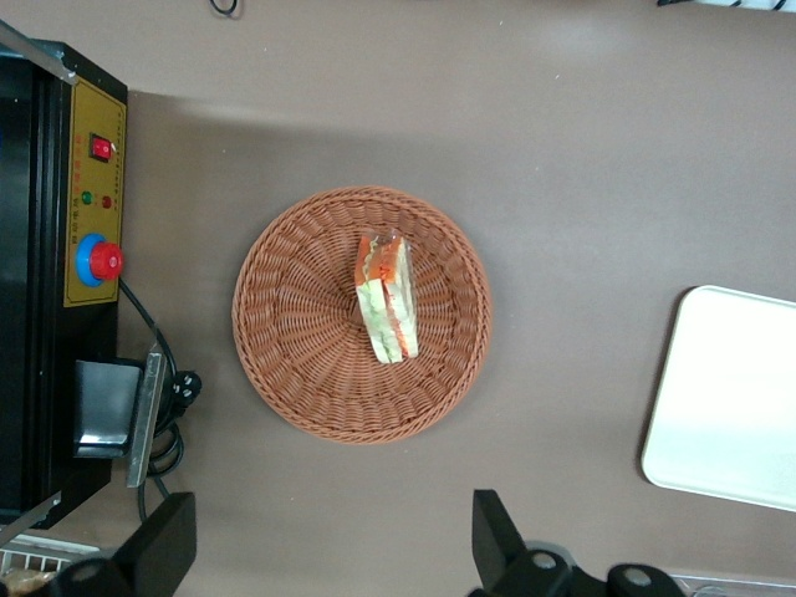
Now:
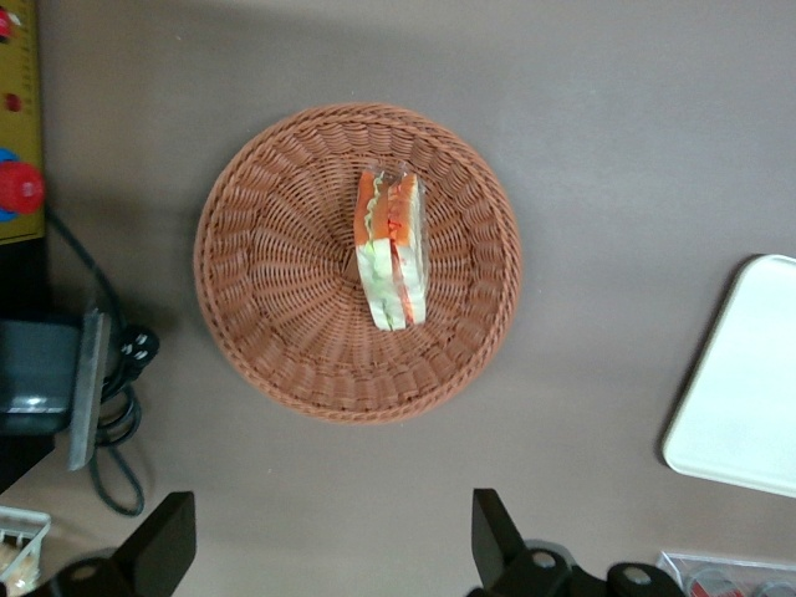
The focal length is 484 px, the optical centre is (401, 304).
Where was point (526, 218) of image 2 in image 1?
[495, 267]
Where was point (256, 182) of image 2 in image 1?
[280, 249]
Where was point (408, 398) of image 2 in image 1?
[407, 419]
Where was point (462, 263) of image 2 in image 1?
[445, 306]
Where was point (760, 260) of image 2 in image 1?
[694, 290]
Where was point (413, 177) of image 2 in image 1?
[400, 239]
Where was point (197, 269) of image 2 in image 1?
[234, 317]
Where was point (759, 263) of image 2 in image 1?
[693, 292]
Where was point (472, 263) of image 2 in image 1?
[453, 305]
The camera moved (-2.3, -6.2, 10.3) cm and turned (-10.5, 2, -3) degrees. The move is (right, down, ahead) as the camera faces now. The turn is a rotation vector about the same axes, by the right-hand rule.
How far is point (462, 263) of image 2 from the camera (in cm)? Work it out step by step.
Match in image 1: (445, 306)
Lens distortion: small
With the camera's turn undone = (445, 306) rotated by (10.5, -2, 3) degrees = (431, 218)
Disparity in y = 218 - 263 = -45 px
Pixels from centre = 218 - 304 = -86 px
Depth = (focal length × move down - pixels from centre × move ahead) / disparity = (484 × (-6.2) - (-86) × 10.3) / (-45) = (-3000.8 - (-885.8)) / (-45) = -2115 / (-45) = 47.0 cm
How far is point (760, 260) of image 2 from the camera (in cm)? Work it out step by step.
Match in image 1: (694, 290)
Lens distortion: small
With the camera's turn undone = (694, 290) rotated by (10.5, -2, 3) degrees = (679, 216)
Disparity in x = 679 - 760 = -81 px
Pixels from centre = 679 - 401 = 278 px
Depth = (focal length × move right - pixels from centre × move ahead) / disparity = (484 × (-2.3) - 278 × 10.3) / (-81) = (-1113.2 - 2863.4) / (-81) = -3976.6 / (-81) = 49.1 cm
